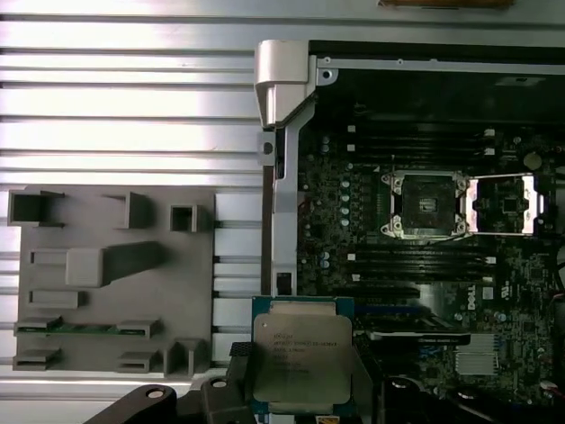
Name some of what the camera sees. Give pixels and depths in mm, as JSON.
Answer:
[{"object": "open socket", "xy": [425, 206], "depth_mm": 387}]

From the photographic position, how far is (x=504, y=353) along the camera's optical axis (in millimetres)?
384

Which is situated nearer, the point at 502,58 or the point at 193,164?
the point at 502,58

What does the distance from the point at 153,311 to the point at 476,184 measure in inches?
14.89

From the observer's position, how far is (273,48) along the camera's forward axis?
243 millimetres

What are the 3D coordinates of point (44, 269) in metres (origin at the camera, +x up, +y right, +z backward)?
(-0.065, -0.269, -0.397)

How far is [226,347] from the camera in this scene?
40.3 centimetres

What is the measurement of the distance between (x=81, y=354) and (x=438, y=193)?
0.435 m

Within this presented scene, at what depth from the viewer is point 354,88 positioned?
0.942 feet

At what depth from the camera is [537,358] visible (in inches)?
15.13

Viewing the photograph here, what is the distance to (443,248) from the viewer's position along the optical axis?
1.264 ft

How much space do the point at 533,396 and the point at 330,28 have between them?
0.470 m

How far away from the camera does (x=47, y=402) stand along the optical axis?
398mm

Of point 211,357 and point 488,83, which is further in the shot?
point 211,357

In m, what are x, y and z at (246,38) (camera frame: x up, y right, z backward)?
(0.203, -0.043, -0.418)

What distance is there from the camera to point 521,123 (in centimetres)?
39.1

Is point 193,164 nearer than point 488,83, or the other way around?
point 488,83

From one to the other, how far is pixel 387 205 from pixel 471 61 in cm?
17.4
